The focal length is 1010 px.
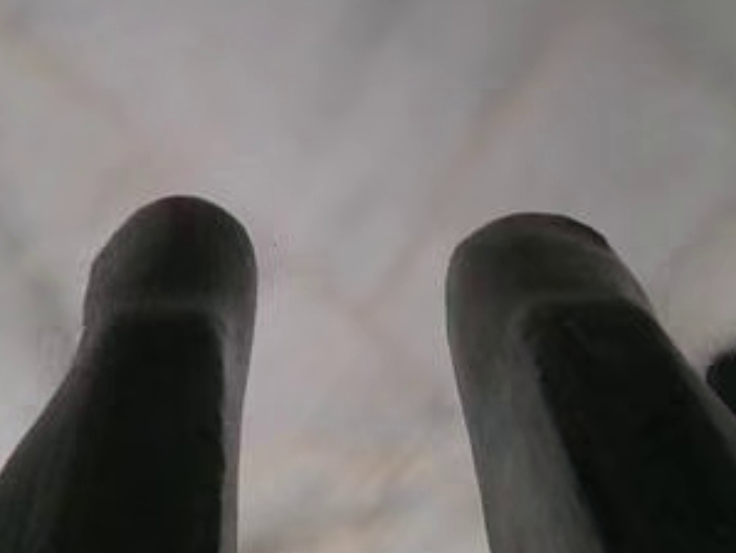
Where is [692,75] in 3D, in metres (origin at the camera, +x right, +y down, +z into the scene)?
(0.185, -0.116, 0.590)

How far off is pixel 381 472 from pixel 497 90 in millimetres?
239

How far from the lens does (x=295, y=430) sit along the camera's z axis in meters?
0.623

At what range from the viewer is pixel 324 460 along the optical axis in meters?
0.622

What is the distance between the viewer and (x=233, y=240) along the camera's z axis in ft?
0.320

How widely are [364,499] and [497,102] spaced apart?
0.251 meters

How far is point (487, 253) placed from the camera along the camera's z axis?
9.7cm

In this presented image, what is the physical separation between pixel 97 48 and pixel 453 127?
229 millimetres

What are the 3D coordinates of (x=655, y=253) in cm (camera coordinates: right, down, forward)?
(16.4, -1.4, 59.7)

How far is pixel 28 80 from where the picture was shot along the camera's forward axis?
62.9 centimetres

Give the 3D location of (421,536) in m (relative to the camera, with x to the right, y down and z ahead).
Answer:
(0.030, 0.154, 0.617)

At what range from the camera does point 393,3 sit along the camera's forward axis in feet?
1.983

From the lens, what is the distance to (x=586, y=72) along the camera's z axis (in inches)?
23.44

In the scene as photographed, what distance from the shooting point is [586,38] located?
1.950 feet

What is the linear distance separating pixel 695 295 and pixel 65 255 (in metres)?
0.382

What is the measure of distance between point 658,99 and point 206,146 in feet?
0.885

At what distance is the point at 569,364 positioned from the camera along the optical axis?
7.3 centimetres
